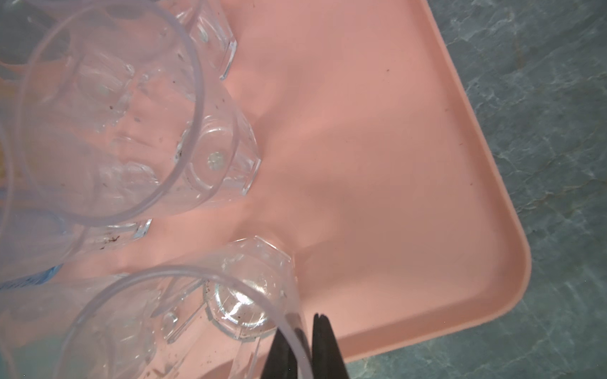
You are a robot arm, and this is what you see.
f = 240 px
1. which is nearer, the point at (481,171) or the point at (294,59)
the point at (481,171)
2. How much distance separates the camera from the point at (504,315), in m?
~0.146 m
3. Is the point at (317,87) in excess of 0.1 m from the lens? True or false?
true
